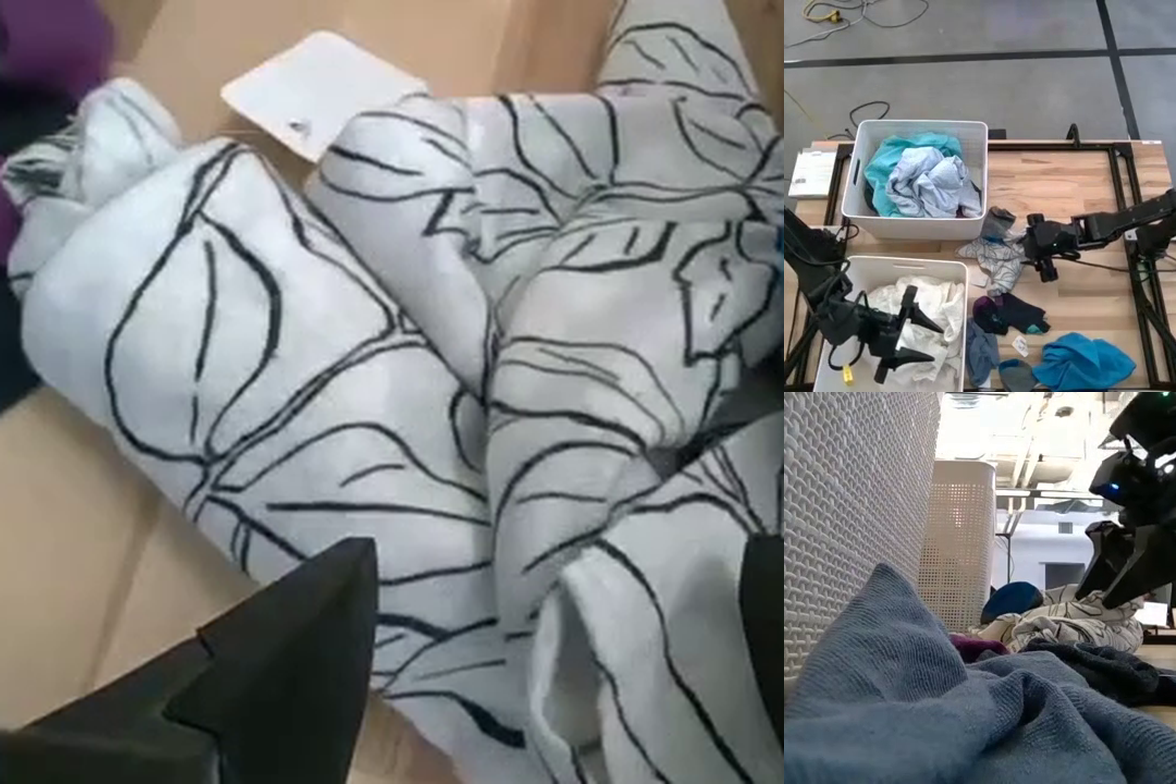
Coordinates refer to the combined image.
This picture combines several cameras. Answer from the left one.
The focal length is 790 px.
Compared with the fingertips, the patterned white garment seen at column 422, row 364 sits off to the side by 2.1 centimeters to the left.
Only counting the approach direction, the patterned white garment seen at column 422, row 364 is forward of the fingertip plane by 4.0 centimeters.
